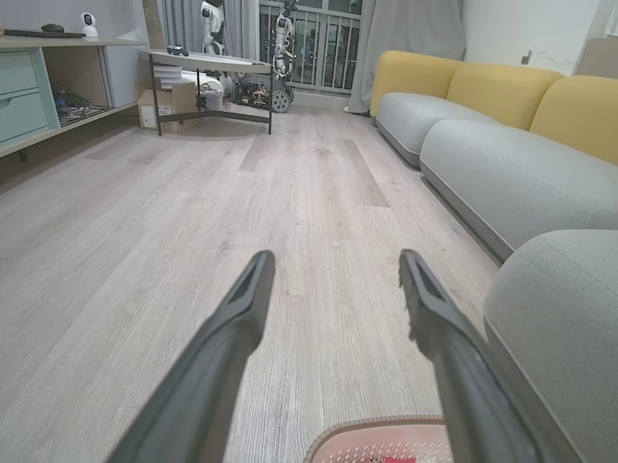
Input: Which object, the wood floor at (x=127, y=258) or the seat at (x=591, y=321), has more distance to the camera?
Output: the wood floor
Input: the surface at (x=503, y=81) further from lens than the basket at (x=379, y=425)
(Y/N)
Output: Y
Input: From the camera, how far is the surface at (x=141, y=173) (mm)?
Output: approx. 1520 mm
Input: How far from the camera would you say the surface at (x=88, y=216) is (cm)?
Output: approx. 115.5 cm
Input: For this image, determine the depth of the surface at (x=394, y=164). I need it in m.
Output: approx. 1.957 m
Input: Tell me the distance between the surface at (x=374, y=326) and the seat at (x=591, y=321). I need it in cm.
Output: approx. 45.7 cm
